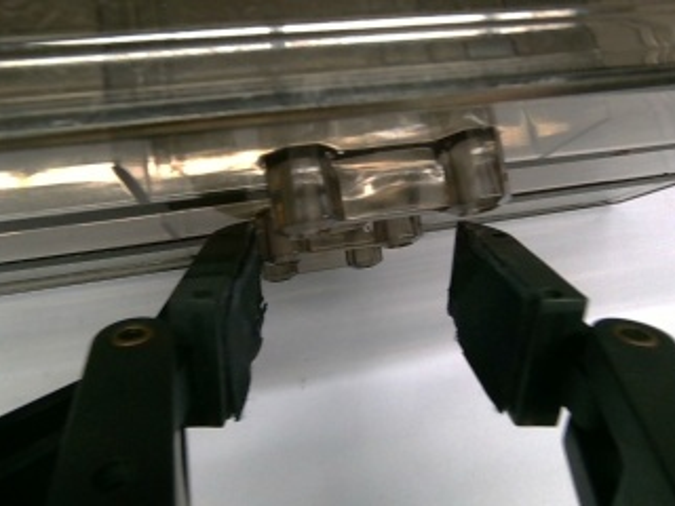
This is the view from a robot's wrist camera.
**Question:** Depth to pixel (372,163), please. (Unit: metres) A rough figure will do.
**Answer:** around 0.07 meters

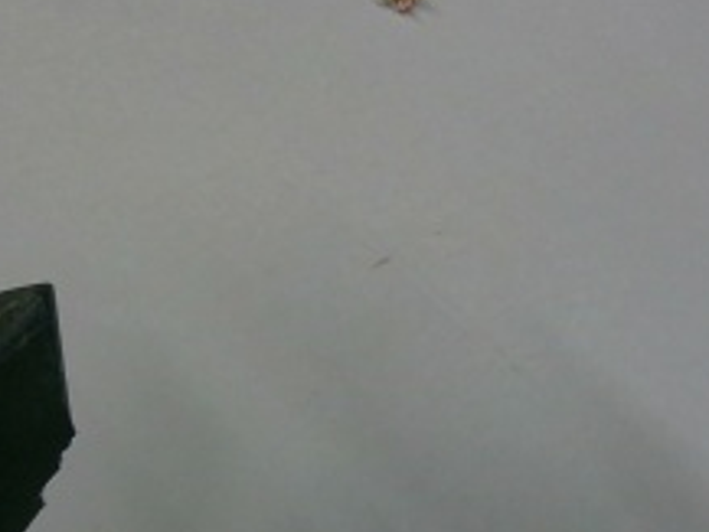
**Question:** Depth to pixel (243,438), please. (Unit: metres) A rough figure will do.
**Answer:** around 0.15 meters

